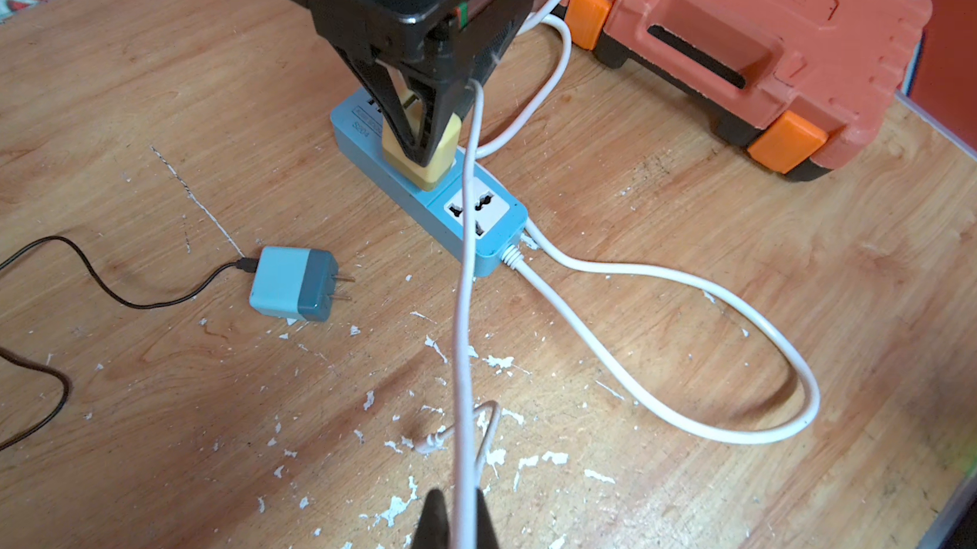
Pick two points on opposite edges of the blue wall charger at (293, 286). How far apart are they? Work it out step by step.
Actual size ≈ 4.3 cm
Edge pixels: (287, 318), (301, 248)
Size in the image = √((301 − 287)² + (318 − 248)²) = 71 px
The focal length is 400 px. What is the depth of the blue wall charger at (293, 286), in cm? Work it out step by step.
Depth = focal length × actual size ÷ size in the image = 400 × 4.3 ÷ 71 = 24.2 cm
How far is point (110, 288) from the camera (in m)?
0.269
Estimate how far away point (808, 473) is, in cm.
25.3
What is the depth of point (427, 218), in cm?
28.0
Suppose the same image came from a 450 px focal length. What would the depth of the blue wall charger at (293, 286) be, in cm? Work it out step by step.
Depth = focal length × actual size ÷ size in the image = 450 × 4.3 ÷ 71 = 27.3 cm
